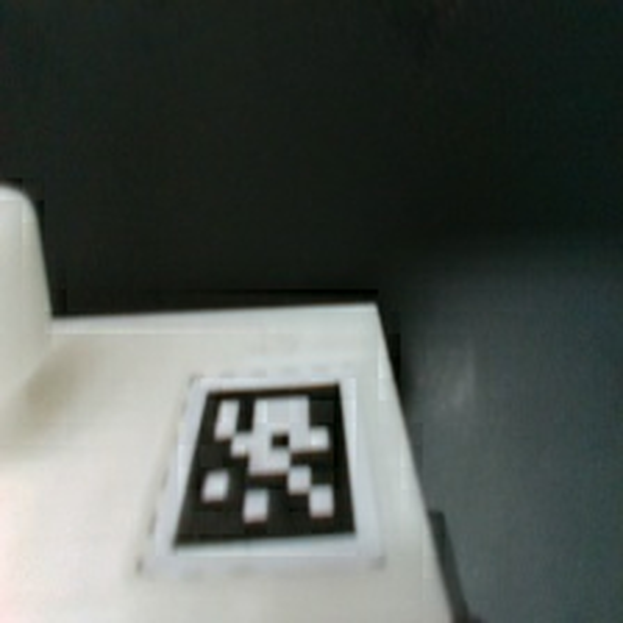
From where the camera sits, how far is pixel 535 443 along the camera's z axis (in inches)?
3.55

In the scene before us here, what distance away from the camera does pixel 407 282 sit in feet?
0.27

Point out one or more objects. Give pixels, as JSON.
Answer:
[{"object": "tag", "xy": [271, 460]}]

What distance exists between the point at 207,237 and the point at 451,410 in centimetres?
5.1

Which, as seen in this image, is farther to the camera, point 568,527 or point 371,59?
point 568,527

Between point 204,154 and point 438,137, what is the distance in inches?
1.62

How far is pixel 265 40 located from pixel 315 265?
2.4 cm

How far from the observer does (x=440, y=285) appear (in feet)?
0.27

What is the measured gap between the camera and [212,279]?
8.2cm

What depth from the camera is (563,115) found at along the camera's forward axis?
0.252 ft

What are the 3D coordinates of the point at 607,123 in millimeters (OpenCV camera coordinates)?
(51, -18, 77)

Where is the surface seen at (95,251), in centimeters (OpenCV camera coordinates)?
(-4.0, -0.6, 8.1)

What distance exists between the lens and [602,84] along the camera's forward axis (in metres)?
0.08

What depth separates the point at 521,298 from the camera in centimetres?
8.4

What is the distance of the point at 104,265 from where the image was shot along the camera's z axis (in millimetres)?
81
